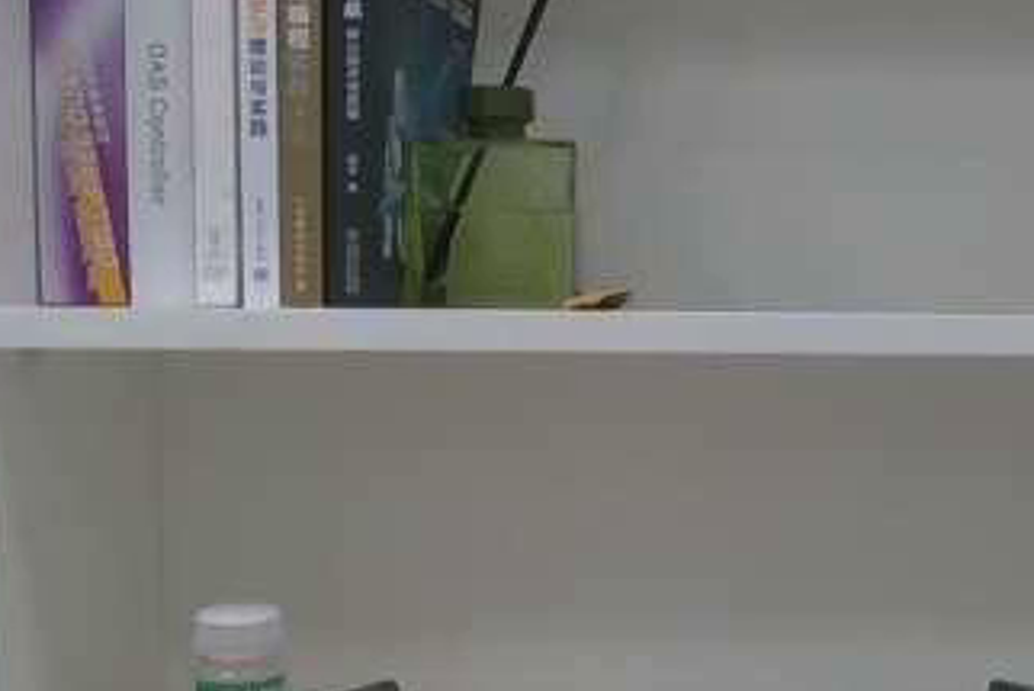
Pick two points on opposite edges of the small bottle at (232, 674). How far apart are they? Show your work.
Actual span ≈ 3.8 cm
Endpoints: (197, 674), (284, 674)
Span in the image = 284 - 197 = 87 px
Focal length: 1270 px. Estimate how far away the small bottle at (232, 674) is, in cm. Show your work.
Distance = focal length * actual span / span in the image = 1270 * 3.8 / 87 = 55.5 cm
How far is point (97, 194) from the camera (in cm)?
59.1
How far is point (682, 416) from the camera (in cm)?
79.6
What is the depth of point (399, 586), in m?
0.795
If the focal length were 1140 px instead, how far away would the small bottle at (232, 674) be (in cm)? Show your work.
Distance = focal length * actual span / span in the image = 1140 * 3.8 / 87 = 49.8 cm
